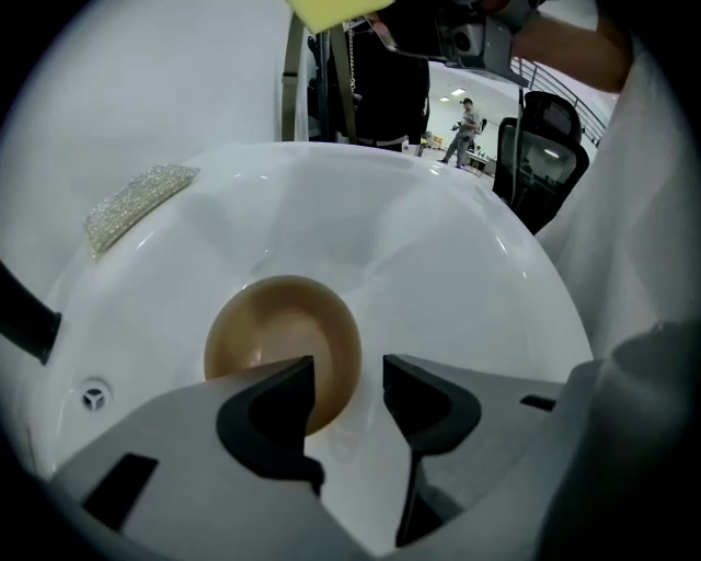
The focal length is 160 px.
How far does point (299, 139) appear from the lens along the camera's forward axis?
0.350m

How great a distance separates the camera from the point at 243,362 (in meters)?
0.104

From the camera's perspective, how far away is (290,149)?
189 millimetres

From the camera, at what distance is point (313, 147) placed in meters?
0.195

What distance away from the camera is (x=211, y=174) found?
134mm
